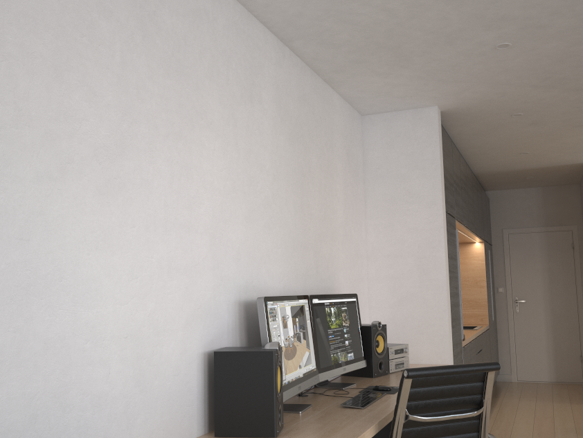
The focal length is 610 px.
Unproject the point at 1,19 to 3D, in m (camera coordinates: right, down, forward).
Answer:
(-0.77, -0.53, 1.63)

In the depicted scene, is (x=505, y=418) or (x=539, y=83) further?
(x=505, y=418)

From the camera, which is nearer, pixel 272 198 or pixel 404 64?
pixel 272 198

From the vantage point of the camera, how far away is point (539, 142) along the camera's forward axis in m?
6.00

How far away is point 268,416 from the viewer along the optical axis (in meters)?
2.35

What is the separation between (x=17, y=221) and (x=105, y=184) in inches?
15.1

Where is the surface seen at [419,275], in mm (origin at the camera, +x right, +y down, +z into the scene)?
(972, 427, 4650)

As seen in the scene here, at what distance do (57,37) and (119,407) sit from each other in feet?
3.80

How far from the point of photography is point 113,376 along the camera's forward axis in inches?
76.8

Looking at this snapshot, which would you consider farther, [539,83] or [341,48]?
[539,83]

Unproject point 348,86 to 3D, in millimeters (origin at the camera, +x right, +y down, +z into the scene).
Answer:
(394, -911, 4245)

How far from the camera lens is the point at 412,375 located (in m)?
2.40

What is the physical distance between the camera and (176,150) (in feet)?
7.80

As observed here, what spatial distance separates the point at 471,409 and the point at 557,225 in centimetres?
665

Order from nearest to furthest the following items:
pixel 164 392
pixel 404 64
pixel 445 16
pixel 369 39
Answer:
1. pixel 164 392
2. pixel 445 16
3. pixel 369 39
4. pixel 404 64

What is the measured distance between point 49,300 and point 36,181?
1.10 feet

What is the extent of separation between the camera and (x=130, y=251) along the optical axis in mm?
2070

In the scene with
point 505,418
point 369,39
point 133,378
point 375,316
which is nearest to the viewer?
point 133,378

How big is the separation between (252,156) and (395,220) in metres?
2.05

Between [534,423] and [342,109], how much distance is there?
367cm

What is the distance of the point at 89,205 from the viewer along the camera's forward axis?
1.90 metres

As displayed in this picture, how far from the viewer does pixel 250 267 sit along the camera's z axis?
291cm

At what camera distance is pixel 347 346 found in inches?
144
